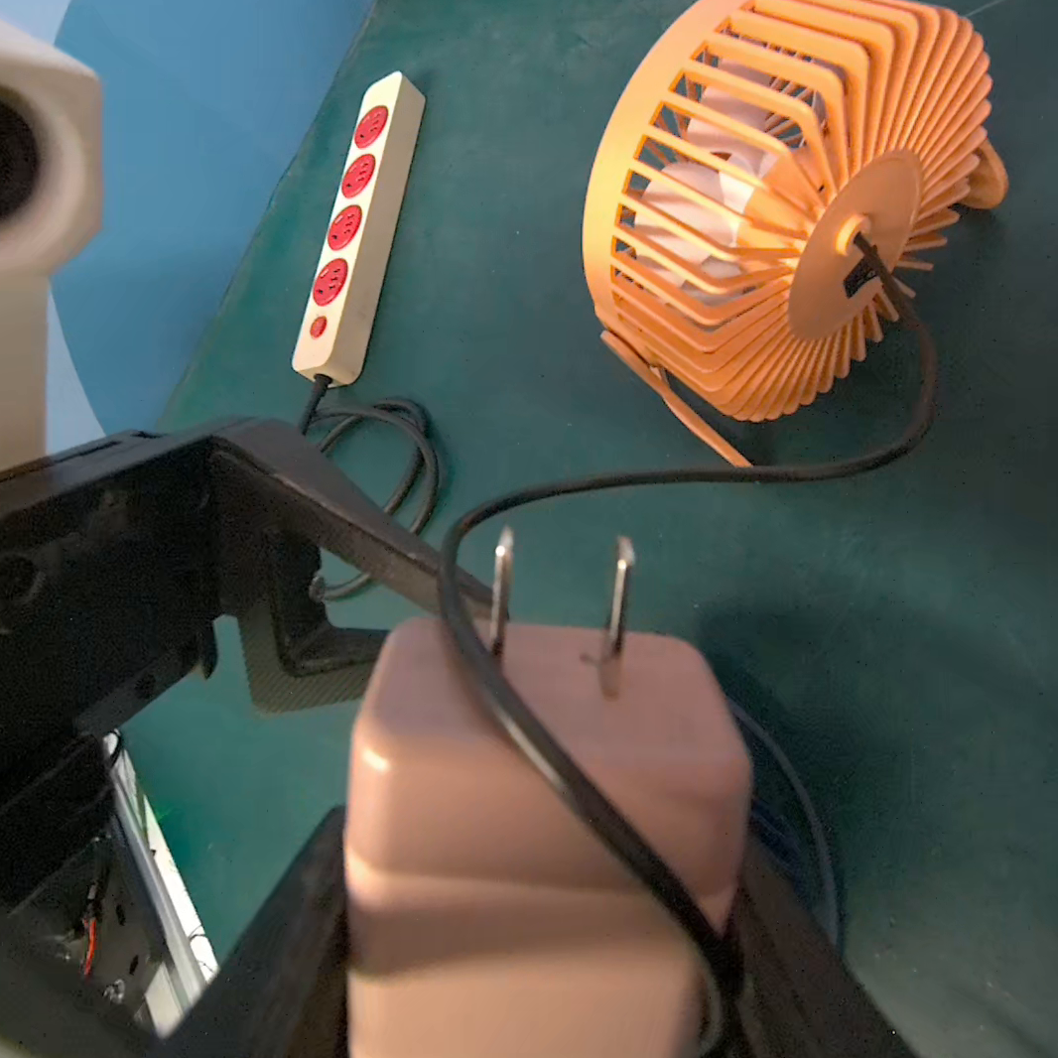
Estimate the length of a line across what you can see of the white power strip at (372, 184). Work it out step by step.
Physical size ≈ 25.3 cm
Opposite edges: (324, 375), (400, 73)
Size in the image = √((400 − 324)² + (375 − 73)²) = 311 px
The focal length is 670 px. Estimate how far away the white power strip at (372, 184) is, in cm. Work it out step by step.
Distance from the camera = focal length × physical size ÷ size in the image = 670 × 25.3 ÷ 311 = 54.5 cm
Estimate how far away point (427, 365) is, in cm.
45.3
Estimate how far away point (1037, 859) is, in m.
0.204
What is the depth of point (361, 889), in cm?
7.1
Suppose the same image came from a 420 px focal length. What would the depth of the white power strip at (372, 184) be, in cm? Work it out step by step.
Distance from the camera = focal length × physical size ÷ size in the image = 420 × 25.3 ÷ 311 = 34.2 cm
